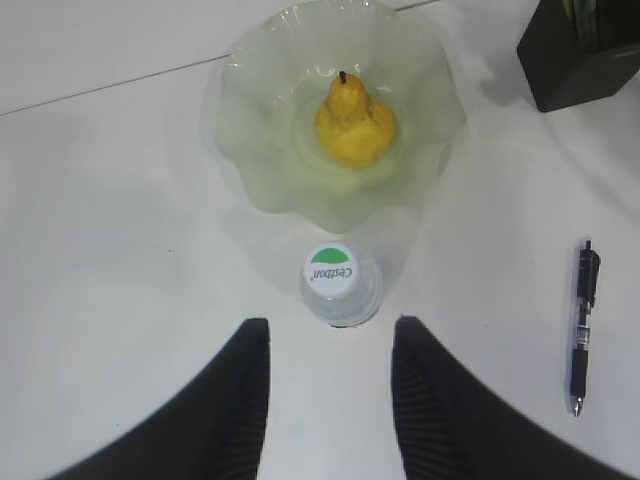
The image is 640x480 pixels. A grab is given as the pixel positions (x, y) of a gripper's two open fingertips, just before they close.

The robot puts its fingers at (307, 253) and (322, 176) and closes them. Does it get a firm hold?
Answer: No

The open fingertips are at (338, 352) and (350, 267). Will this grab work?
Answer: No

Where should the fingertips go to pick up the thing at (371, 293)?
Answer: [[300, 316], [383, 258]]

